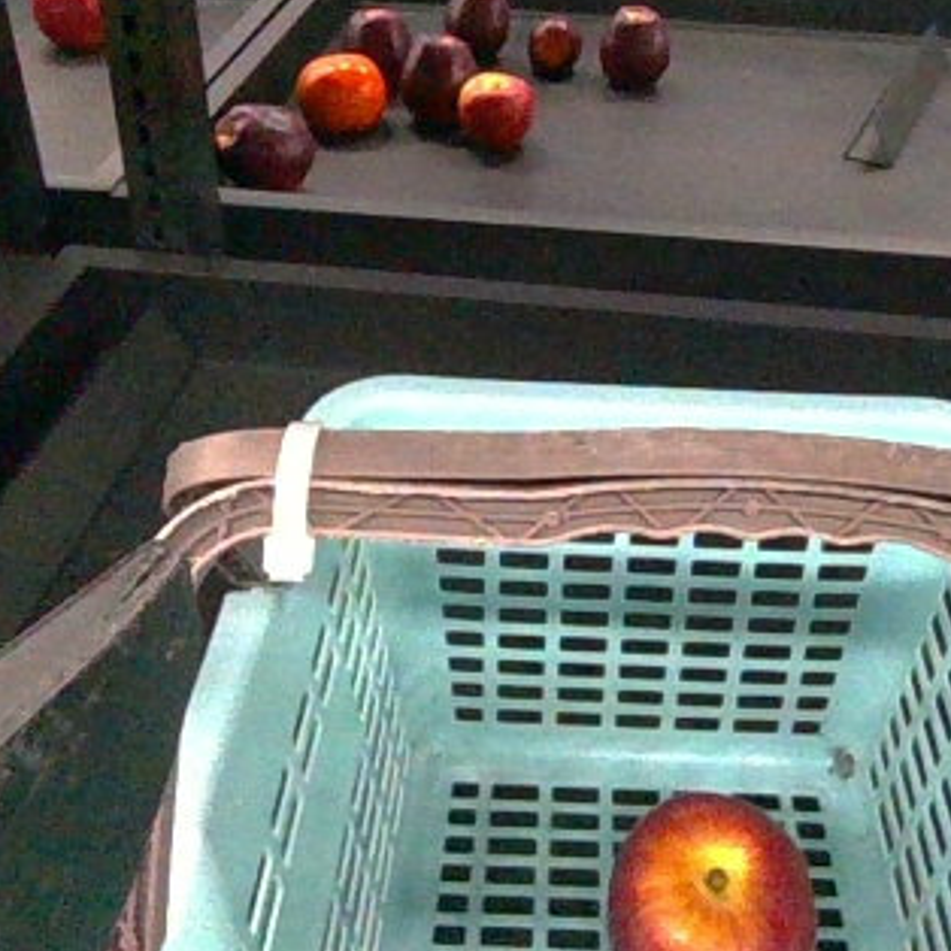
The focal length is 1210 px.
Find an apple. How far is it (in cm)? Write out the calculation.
Pixel: (710, 910)
Endpoints: (613, 916), (816, 916)
Apparent span = 816 - 613 = 203 px
True span: about 7.7 cm
Depth = focal length * true span / apparent span = 1210 * 7.7 / 203 = 45.9 cm
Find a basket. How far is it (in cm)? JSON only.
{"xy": [634, 637], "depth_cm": 54.4}
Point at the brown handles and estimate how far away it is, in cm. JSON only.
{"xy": [725, 495], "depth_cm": 27.7}
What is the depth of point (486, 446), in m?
0.28
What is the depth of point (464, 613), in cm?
54.5
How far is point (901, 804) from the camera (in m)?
0.51
